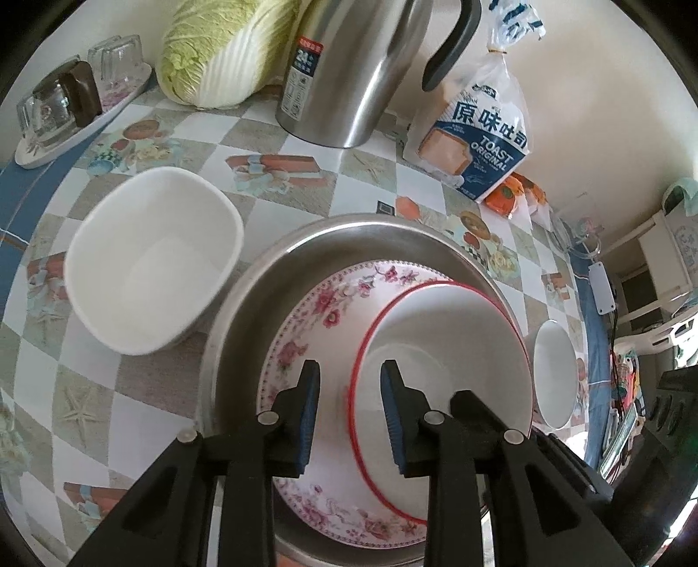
How far off is the wide steel basin seen at (261, 305) from pixel (497, 211), in millimeters? Reply in plain English.
Pixel (497, 211) and the wide steel basin seen at (261, 305) sit about 353 mm from each other.
Quick sanity check: the wide steel basin seen at (261, 305) more than 90 mm out from the camera? Yes or no?
Yes.
From this vantage point, how far off is the pink floral plate seen at (331, 314), in millimeters? Reply in plain English.
Along the camera's viewing axis, the pink floral plate seen at (331, 314) is 155 mm out.
Estimate how far from the lens the red-rimmed white bowl seen at (444, 349) is. In millimeters, please. Reply in plain English.
The red-rimmed white bowl seen at (444, 349) is at a depth of 155 mm.
